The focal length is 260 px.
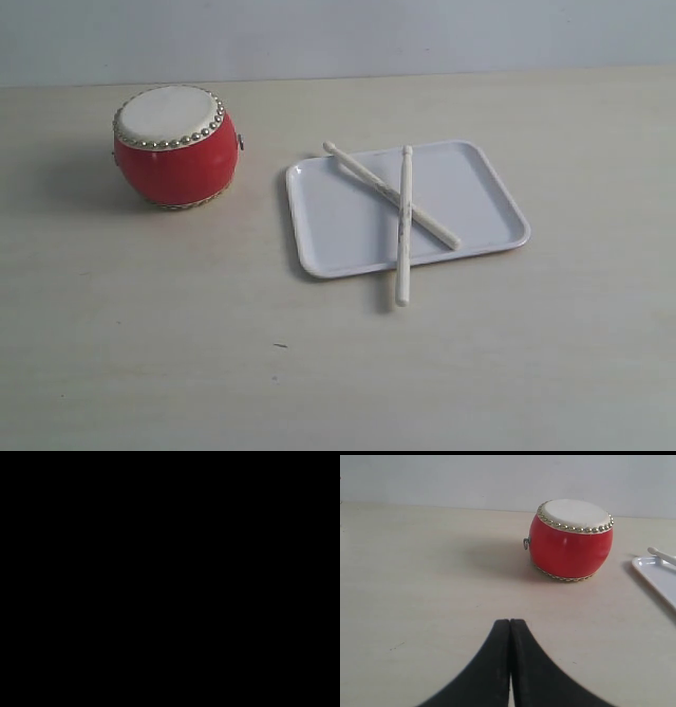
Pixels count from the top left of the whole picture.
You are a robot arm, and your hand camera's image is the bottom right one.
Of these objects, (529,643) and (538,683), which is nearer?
(538,683)

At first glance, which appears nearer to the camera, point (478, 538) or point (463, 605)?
point (463, 605)

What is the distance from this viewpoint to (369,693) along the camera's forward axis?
26.4 cm

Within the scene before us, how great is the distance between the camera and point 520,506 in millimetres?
666

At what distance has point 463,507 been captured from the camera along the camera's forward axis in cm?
66.1

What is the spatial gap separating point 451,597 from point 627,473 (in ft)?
1.705

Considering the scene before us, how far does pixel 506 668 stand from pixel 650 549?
0.530 metres

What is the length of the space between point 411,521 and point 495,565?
0.813ft

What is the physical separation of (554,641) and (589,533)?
164mm

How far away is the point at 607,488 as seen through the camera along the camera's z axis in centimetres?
64.7

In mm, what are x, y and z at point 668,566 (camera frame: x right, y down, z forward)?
(311, -6, 502)

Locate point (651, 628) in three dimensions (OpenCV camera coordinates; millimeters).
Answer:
(201, 82, 365)

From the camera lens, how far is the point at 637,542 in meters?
0.579

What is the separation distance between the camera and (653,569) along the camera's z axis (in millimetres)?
488

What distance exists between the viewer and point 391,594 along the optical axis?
1.260ft

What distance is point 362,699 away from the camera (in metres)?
0.259
